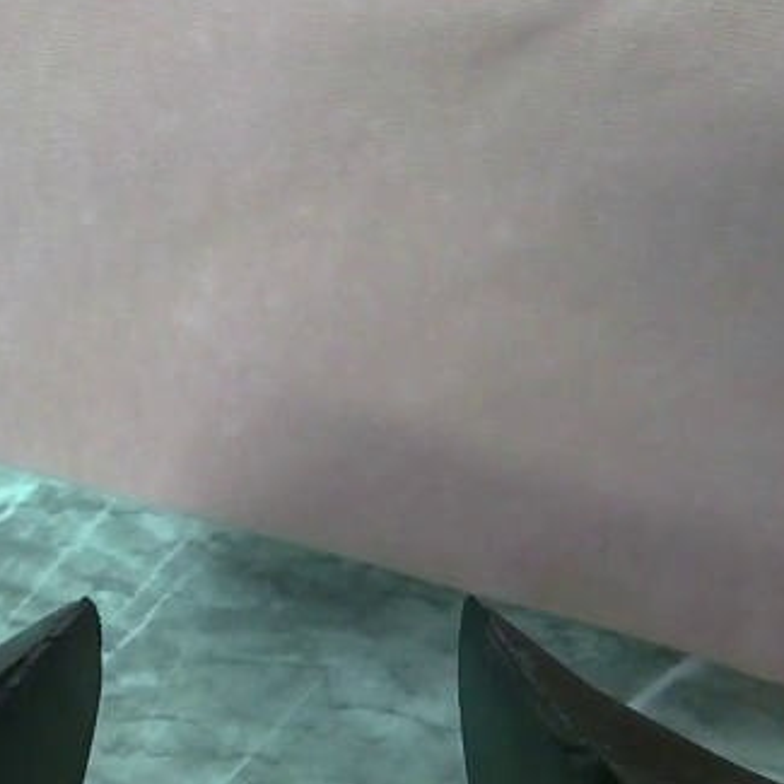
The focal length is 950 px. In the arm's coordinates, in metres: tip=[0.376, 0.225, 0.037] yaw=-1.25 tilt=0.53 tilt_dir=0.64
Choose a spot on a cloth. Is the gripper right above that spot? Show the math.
Cloth: pixel (587, 278)
Where the gripper would land: (302, 569)
Offset right in the picture ≈ 0.044 m
Offset up in the picture ≈ 0.052 m
Picture right, in the arm's axes = (cos(yaw), sin(yaw)) = (cos(-1.25), sin(-1.25)) = (0.315, -0.949)
Picture up, in the arm's axes = (-sin(yaw), cos(yaw)) = (0.949, 0.315)
Move = offset right × picture right + offset up × picture up = 0.044 × (0.315, -0.949) + 0.052 × (0.949, 0.315) = (0.063, -0.025) m
New position = tip + move = (0.376, 0.225) + (0.063, -0.025) = (0.439, 0.200) m
Distance to move = √(0.063² + (-0.025)²) = 0.068 m
Lined up (within 0.02 m)? 0.068 ≥ 0.02, so no
